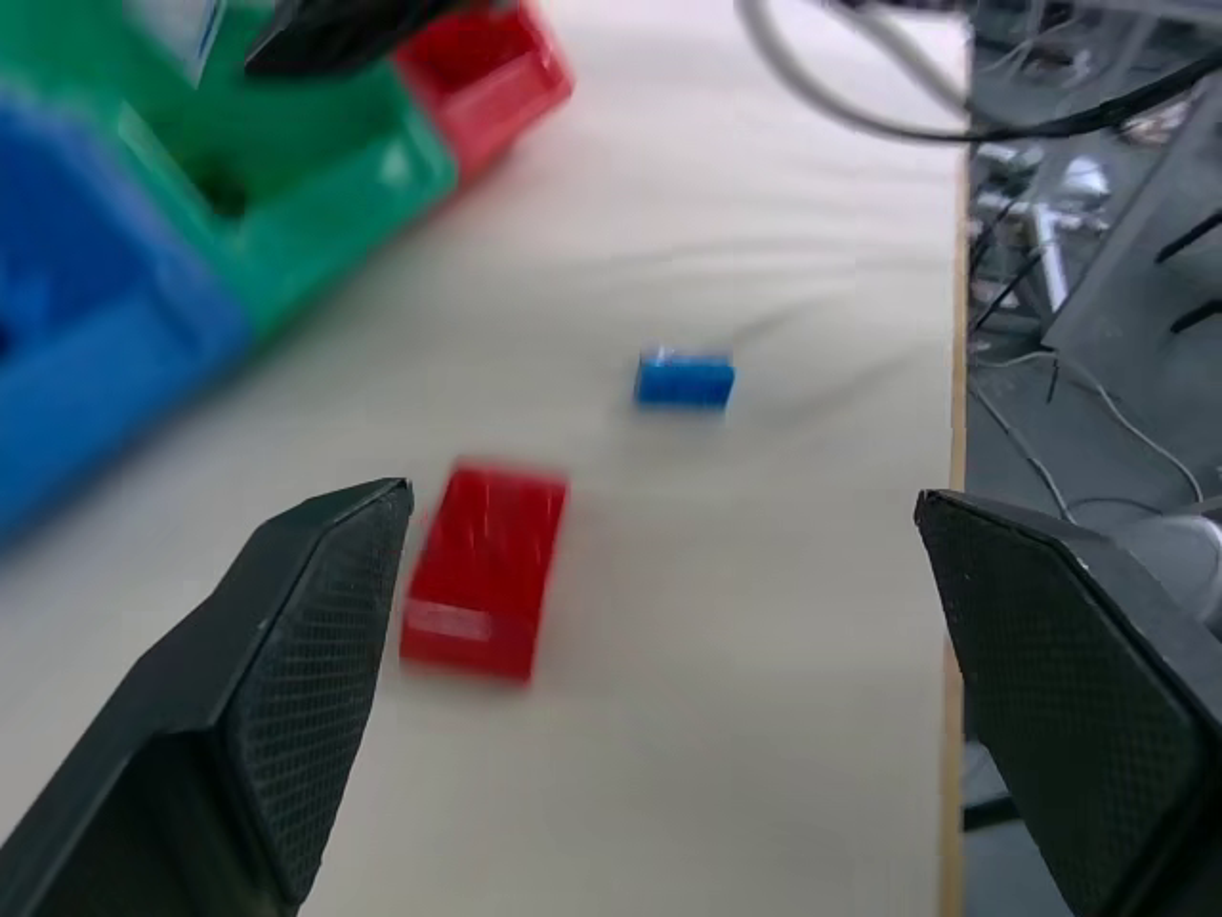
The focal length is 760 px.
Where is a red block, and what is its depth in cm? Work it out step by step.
Position in the image: (485, 568)
Opposite edges: (461, 668), (501, 468)
Apparent size = √((501 - 461)² + (668 - 468)²) = 204 px
Real size ≈ 5.2 cm
Depth = focal length × real size / apparent size = 760 × 5.2 / 204 = 19.4 cm
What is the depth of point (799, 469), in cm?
23.7
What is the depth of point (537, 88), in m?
0.354
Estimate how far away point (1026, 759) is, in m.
0.077
